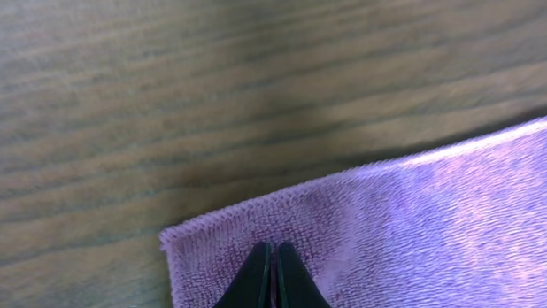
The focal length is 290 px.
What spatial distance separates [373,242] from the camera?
11.2 centimetres

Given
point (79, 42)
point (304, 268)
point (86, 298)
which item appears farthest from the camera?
point (79, 42)

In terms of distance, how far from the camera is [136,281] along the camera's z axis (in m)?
0.106

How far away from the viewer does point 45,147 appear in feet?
0.376

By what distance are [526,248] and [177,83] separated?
157mm

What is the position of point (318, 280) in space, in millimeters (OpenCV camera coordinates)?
(17, 48, 108)

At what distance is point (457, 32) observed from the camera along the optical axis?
136 mm

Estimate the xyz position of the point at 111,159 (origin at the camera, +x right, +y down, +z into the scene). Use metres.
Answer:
(-0.066, 0.002, 0.115)

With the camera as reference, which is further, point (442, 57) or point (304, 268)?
point (442, 57)

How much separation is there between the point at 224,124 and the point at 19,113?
85 mm

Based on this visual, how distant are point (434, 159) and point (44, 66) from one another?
170 millimetres

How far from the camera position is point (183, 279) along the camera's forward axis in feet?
0.350

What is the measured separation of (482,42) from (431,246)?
9.9 cm

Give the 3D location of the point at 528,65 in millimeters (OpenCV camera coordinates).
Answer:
(119, -42, 134)

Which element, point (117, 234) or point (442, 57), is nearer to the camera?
point (117, 234)

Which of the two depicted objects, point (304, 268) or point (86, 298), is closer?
point (304, 268)

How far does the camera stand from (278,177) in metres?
0.117

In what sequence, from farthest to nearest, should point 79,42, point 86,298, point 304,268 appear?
point 79,42, point 86,298, point 304,268

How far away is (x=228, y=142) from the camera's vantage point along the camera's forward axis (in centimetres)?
11.9

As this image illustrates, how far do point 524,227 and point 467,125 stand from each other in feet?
0.151

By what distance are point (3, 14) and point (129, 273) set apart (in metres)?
0.126

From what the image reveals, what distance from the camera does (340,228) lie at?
0.370 feet

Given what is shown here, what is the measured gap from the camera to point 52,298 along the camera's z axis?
103 millimetres
